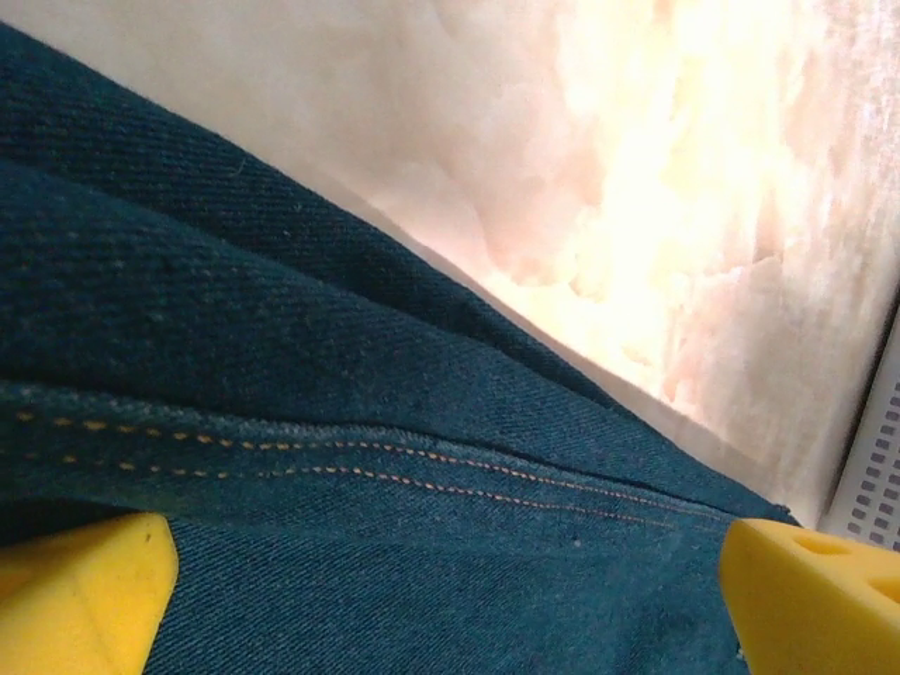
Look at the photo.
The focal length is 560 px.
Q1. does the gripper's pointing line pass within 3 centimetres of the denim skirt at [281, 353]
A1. nope

